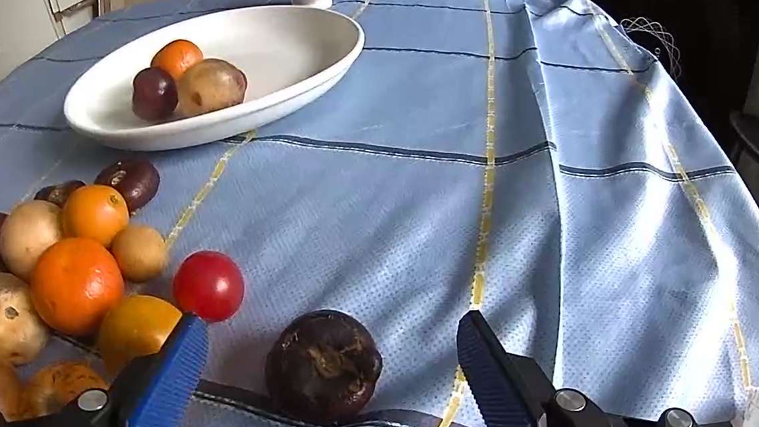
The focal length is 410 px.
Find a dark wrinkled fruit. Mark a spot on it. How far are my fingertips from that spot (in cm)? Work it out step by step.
Where the fingertips would meet: at (337, 324), depth ≈ 12.9 cm
Dark wrinkled fruit: at (322, 368), depth ≈ 13.0 cm
Ahead = object depth - fingertip depth = 13.0 - 12.9 = 0.1 cm
Right of the fingertips ≈ -0.5 cm
Down from the fingertips ≈ 1.6 cm
Distance = √(ahead² + right² + down²) = √(0.1² + (-0.5)² + 1.6²) = 1.7 cm
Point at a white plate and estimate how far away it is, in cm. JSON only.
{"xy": [292, 54], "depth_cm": 36.4}
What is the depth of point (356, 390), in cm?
12.7
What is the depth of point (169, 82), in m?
0.28
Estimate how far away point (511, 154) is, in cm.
23.1
